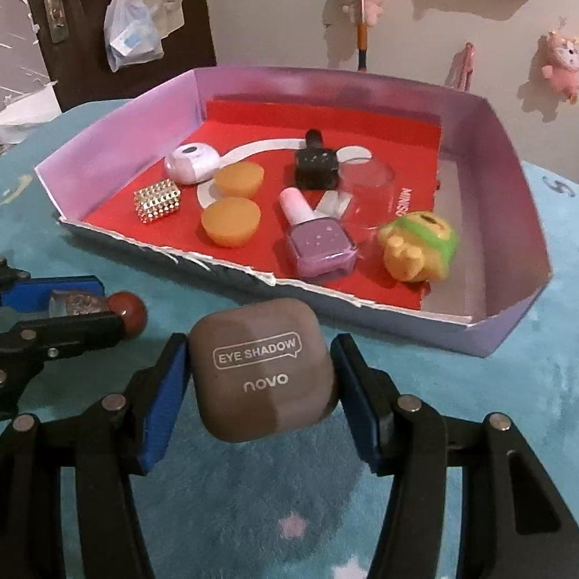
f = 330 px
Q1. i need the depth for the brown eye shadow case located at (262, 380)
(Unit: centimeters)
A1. Around 9.6 centimeters

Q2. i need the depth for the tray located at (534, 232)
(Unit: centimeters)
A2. Around 10.7 centimeters

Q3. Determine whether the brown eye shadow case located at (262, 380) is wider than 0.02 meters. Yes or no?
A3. Yes

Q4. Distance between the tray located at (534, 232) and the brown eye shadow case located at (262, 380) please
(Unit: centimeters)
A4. Around 13.3 centimeters

